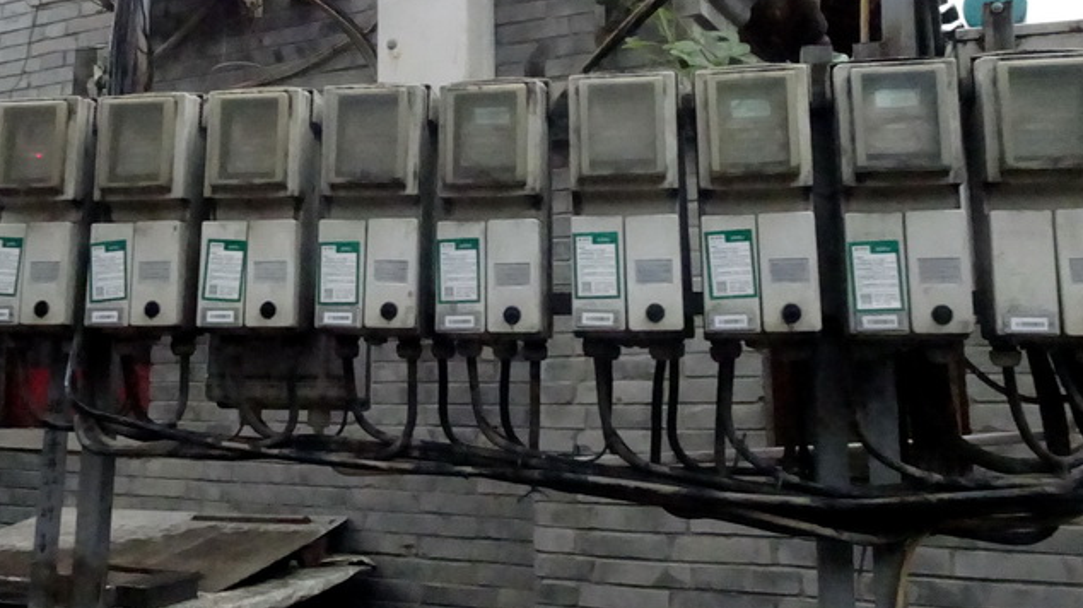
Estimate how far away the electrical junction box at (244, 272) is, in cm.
316.4
